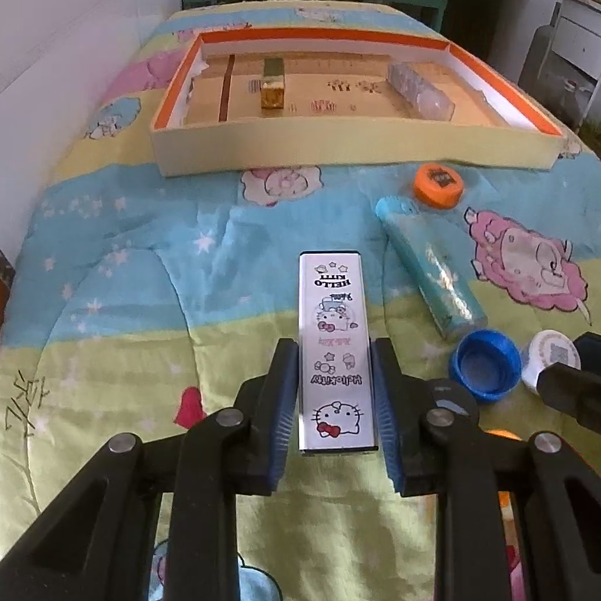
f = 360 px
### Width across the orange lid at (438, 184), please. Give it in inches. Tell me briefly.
The orange lid at (438, 184) is roughly 1.2 in across.

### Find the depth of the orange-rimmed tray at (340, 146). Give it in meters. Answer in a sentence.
In this image, the depth of the orange-rimmed tray at (340, 146) is roughly 0.210 m.

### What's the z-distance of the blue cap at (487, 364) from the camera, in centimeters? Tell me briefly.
The blue cap at (487, 364) sits 14.0 cm from the camera.

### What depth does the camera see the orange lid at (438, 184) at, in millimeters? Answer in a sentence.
Seen from the camera, the orange lid at (438, 184) lies at a depth of 201 mm.

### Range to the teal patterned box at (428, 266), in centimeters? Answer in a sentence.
From the lens, the teal patterned box at (428, 266) is about 16.1 cm away.

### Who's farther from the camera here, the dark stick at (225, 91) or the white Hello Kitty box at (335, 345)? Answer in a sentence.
When the dark stick at (225, 91) and the white Hello Kitty box at (335, 345) are compared by camera distance, the farther is the dark stick.

